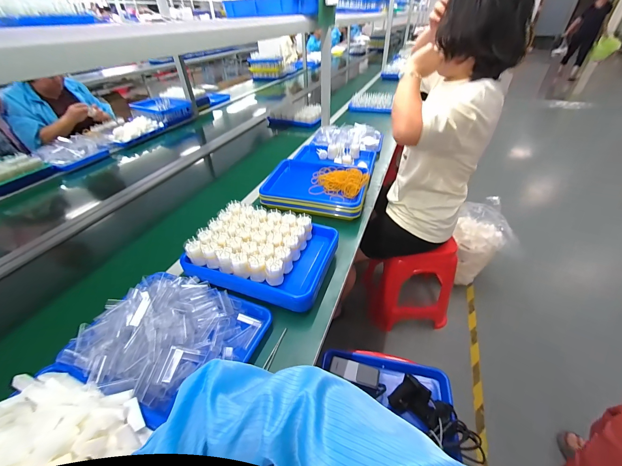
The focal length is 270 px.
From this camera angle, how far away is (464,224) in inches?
59.38

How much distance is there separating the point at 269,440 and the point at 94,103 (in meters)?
2.070

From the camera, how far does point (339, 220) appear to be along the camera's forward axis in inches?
34.95

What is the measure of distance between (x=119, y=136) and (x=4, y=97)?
0.481 metres

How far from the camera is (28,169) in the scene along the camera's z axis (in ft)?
3.839

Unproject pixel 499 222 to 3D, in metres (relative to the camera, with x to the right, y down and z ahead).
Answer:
(0.985, -0.055, 1.432)

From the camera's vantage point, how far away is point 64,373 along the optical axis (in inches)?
18.59

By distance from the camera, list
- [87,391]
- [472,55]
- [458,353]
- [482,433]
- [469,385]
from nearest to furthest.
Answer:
[87,391], [472,55], [482,433], [469,385], [458,353]

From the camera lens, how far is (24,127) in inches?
56.02

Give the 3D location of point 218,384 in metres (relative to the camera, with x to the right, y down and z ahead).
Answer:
(-0.106, 0.174, 0.313)

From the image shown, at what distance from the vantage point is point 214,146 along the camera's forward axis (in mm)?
1582

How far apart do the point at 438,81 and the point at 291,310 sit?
1.042 m

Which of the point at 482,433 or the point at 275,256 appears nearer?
the point at 275,256

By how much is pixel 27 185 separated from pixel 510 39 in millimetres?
1807

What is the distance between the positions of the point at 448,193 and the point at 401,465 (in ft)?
3.228

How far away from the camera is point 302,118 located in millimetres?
1649

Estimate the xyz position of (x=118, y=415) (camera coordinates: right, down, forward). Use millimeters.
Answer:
(-284, 270, 404)

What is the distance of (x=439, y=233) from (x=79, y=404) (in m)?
1.104

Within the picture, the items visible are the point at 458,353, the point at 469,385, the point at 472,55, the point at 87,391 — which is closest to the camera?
the point at 87,391

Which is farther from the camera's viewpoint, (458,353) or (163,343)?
(458,353)

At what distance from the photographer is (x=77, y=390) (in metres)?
0.436

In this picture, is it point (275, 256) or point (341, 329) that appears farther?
point (341, 329)

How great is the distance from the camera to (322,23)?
1.221 metres
